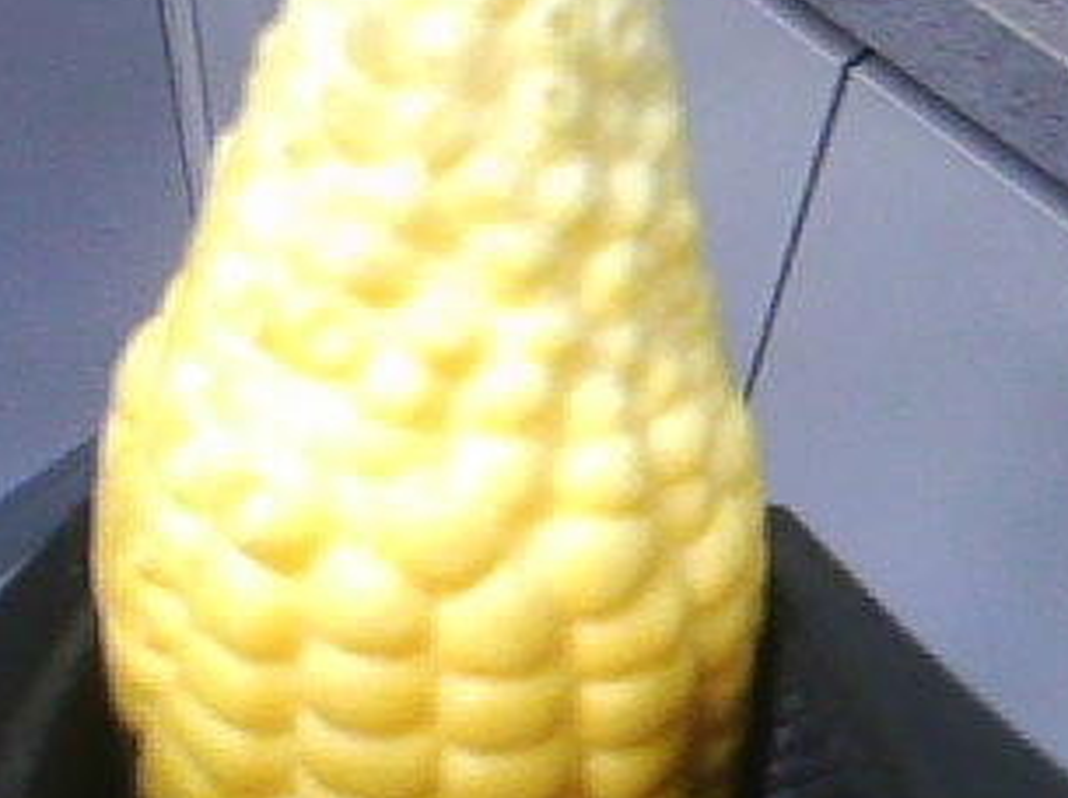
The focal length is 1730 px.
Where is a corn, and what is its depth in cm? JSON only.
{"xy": [428, 463], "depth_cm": 8.5}
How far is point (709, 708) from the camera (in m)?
0.096
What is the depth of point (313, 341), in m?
0.086
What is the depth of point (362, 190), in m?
0.084
